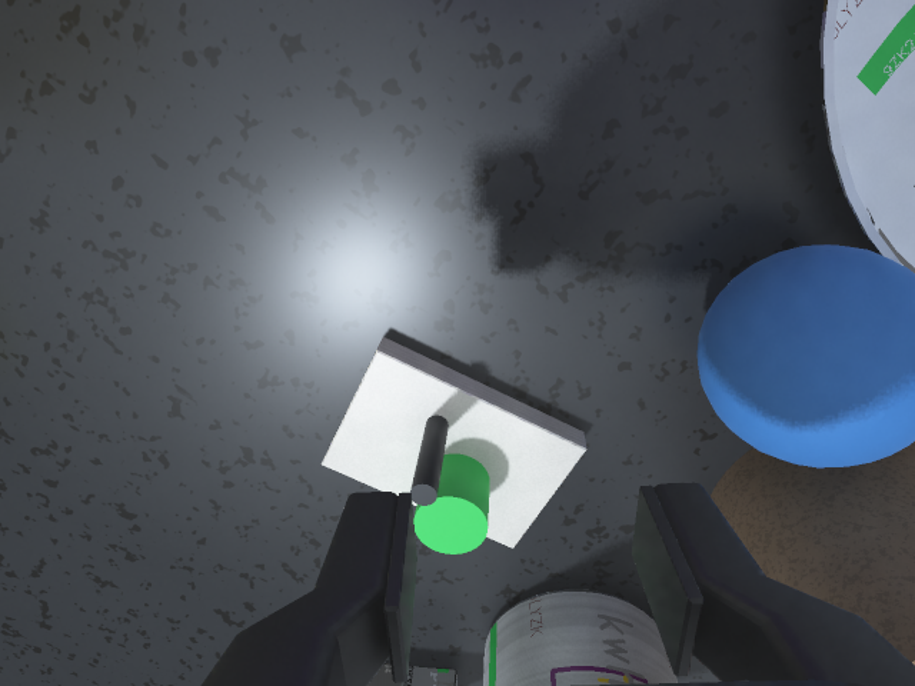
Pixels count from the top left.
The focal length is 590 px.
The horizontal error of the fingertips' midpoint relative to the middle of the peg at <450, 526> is 0.054 m.
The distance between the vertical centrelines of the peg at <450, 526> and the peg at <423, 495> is 0.023 m.
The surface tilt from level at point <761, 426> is 50 degrees.
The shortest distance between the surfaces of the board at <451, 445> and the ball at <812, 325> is 0.043 m.
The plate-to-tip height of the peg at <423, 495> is 0.035 m.
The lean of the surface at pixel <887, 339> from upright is 54 degrees.
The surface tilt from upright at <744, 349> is 26 degrees.
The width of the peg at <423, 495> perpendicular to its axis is 0.007 m.
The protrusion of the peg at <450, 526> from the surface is 0.022 m.
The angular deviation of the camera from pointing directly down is 26 degrees.
